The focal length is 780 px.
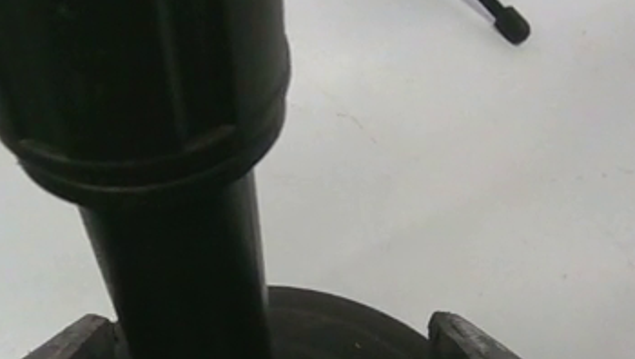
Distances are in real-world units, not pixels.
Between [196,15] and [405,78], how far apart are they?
0.396 m

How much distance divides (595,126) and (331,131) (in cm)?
15.4

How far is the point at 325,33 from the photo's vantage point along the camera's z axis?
471 mm

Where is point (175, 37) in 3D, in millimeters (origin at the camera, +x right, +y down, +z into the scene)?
(-12, -11, 63)

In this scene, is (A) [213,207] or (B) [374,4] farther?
(B) [374,4]

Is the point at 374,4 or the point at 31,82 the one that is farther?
the point at 374,4

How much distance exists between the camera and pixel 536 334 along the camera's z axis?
0.348 m

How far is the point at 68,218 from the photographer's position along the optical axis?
34.9cm

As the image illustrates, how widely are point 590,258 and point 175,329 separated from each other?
13.04 inches

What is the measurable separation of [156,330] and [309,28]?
0.398m

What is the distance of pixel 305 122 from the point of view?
0.416m

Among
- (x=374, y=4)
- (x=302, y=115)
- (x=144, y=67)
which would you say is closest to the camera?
(x=144, y=67)

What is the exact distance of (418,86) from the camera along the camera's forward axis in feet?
1.479

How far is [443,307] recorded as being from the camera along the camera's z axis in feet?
1.147

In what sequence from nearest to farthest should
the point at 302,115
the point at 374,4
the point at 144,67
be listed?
the point at 144,67
the point at 302,115
the point at 374,4

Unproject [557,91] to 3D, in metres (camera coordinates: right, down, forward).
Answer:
(0.139, -0.050, 0.467)

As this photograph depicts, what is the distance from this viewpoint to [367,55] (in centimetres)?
46.2

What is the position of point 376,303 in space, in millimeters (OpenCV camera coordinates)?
(26, 55, 345)

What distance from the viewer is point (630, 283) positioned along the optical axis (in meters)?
0.377

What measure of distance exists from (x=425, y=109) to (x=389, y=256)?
107mm

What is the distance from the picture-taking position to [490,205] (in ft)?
1.301

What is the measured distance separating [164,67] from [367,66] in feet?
1.302
